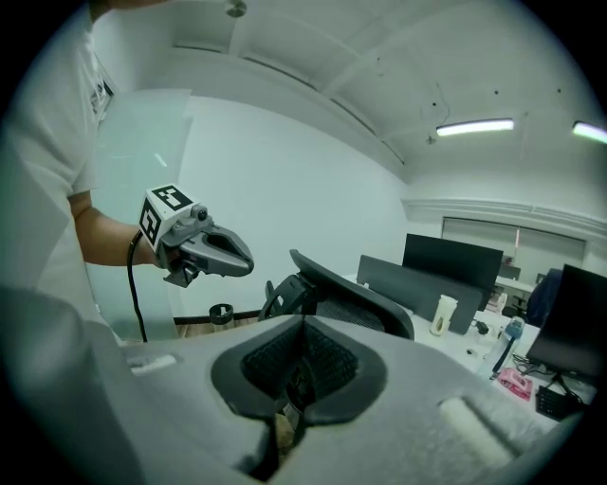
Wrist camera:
the spot at pixel (x=260, y=159) or the spot at pixel (x=337, y=219) nearer camera ... spot at pixel (x=260, y=159)
the spot at pixel (x=348, y=146) or the spot at pixel (x=241, y=156) nearer camera ... spot at pixel (x=241, y=156)
the spot at pixel (x=215, y=268) or the spot at pixel (x=434, y=212) nearer camera ... spot at pixel (x=215, y=268)
the spot at pixel (x=245, y=117) range from camera (meters) ... 1.35
